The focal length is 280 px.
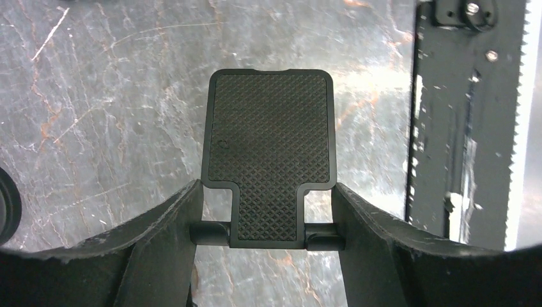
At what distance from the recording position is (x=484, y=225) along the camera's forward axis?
1.045ft

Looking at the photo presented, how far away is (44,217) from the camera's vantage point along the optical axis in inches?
12.25

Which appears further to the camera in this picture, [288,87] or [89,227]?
[89,227]

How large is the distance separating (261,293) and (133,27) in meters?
0.329

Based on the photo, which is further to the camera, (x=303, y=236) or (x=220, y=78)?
(x=220, y=78)

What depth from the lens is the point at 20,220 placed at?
311mm

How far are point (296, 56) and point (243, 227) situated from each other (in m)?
0.220

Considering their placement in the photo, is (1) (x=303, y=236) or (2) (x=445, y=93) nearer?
(1) (x=303, y=236)

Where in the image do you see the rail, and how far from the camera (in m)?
(466, 128), 0.308 m

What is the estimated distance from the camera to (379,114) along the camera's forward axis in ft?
1.003

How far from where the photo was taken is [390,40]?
297 millimetres

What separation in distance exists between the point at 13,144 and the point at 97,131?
94 mm

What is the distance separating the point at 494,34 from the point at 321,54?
187 millimetres

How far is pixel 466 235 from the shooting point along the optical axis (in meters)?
0.320

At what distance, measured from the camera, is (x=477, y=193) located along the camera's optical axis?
315 mm

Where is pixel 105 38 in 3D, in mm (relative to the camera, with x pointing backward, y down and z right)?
(-292, -124, -181)

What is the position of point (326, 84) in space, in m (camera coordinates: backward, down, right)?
(-0.156, -0.040, 0.029)

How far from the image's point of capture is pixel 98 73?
0.296m
